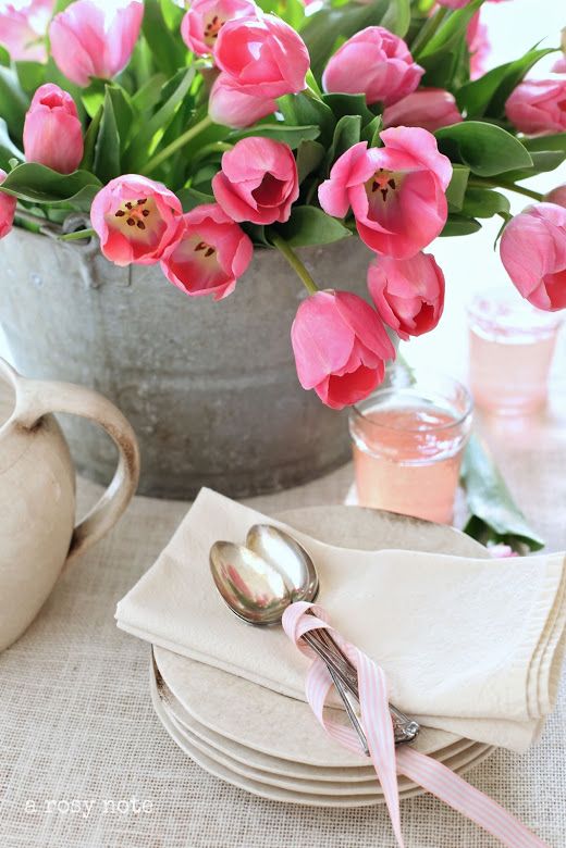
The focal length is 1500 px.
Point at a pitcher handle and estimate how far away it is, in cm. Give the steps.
Location: (113, 426)
Edges: (52, 381), (115, 522)
Size in the image = sqrt((115 - 52)^2 + (522 - 381)^2) = 154 px
Physical size ≈ 9.1 cm
Depth = focal length * physical size / size in the image = 1500 * 9.1 / 154 = 88.6 cm
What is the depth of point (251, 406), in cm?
98.5
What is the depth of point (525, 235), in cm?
81.5
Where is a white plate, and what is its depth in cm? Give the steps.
Location: (282, 792)
Edges: (171, 736), (488, 756)
Size in the image = sqrt((488 - 171)^2 + (756 - 736)^2) = 318 px
Physical size ≈ 16.4 cm
Depth = focal length * physical size / size in the image = 1500 * 16.4 / 318 = 77.4 cm
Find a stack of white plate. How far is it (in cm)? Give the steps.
Location: (281, 722)
Edges: (229, 781), (438, 526)
Size in the image = sqrt((438 - 229)^2 + (781 - 526)^2) = 330 px
Physical size ≈ 17.2 cm
Depth = focal length * physical size / size in the image = 1500 * 17.2 / 330 = 78.2 cm
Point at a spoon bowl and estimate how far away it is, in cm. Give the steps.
Location: (248, 584)
Edges: (212, 545), (280, 623)
Size in the image = sqrt((280 - 212)^2 + (623 - 545)^2) = 103 px
Physical size ≈ 5.8 cm
Depth = focal length * physical size / size in the image = 1500 * 5.8 / 103 = 84.5 cm
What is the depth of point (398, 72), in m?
0.850
